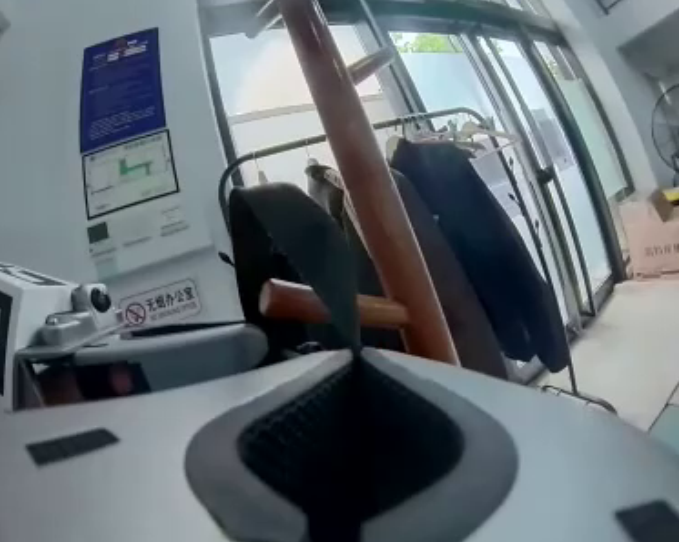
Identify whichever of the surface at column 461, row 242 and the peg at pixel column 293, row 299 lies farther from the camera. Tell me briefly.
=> The surface at column 461, row 242 lies farther out.
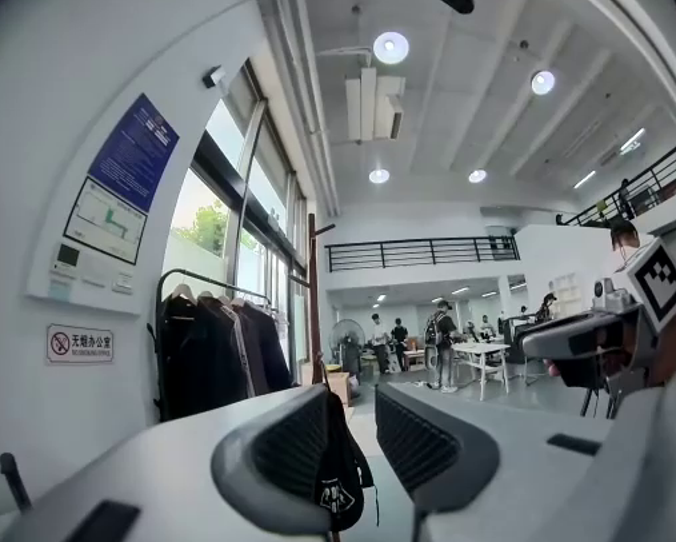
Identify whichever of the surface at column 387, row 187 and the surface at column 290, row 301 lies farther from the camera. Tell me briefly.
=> The surface at column 387, row 187 lies farther out.
